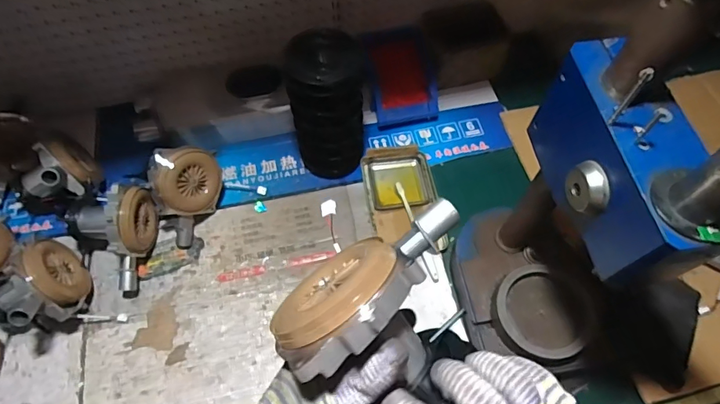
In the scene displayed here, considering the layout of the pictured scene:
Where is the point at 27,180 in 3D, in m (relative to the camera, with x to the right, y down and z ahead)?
(-0.519, -0.033, 0.698)

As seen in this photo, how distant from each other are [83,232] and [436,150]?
583 millimetres

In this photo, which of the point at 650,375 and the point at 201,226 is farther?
the point at 201,226

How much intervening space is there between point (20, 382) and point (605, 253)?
29.85 inches

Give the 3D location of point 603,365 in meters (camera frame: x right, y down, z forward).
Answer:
(0.345, 0.232, 0.635)

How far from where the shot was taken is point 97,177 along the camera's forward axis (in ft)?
2.41

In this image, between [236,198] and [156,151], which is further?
[236,198]

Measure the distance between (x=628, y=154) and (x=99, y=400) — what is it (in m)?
0.70

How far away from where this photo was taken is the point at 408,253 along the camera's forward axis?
315 mm

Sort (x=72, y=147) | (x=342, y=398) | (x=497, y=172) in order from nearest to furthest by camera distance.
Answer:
(x=342, y=398)
(x=72, y=147)
(x=497, y=172)

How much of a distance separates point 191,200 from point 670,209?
2.000ft

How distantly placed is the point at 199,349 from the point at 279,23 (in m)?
0.56

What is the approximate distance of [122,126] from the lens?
2.642 ft

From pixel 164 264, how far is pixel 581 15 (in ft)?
2.89

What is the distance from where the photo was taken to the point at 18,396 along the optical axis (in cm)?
61.9

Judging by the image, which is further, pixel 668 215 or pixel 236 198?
pixel 236 198

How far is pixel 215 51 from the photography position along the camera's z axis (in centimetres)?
80.3

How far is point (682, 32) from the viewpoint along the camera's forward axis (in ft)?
1.03

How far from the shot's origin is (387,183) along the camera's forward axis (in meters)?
0.78

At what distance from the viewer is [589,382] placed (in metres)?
0.63

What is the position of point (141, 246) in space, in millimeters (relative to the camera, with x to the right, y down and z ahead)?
(-329, 67, 675)

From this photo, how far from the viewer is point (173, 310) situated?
0.68 meters

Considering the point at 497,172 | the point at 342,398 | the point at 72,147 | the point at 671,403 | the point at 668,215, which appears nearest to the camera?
the point at 342,398
